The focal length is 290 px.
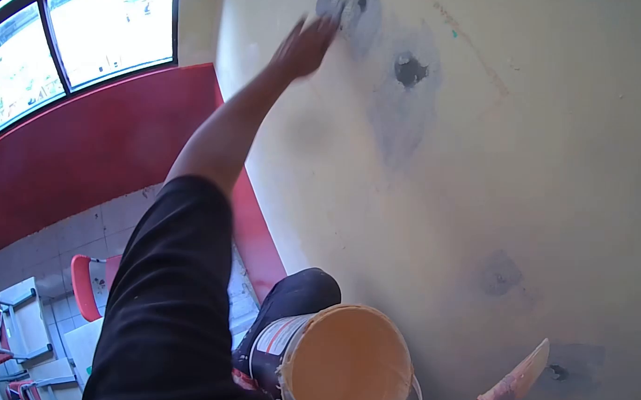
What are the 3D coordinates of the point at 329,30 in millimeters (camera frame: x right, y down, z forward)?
(9, -309, 457)

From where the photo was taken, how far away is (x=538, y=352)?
6.78 inches

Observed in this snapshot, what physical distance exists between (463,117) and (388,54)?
158mm

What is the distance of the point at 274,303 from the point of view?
50.5 cm

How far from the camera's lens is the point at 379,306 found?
0.588 metres

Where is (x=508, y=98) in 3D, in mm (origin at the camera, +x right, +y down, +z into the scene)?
(194, -111, 243)

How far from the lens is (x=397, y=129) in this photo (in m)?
0.410

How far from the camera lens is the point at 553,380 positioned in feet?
0.735

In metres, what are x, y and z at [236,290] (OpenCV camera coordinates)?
(-0.639, 0.666, 2.019)

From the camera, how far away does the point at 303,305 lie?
1.559 feet

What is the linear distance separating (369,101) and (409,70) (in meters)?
0.102

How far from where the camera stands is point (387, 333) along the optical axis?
0.354 meters

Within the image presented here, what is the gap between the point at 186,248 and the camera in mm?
200

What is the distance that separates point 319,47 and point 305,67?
4.8cm

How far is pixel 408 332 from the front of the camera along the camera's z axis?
50.2 centimetres
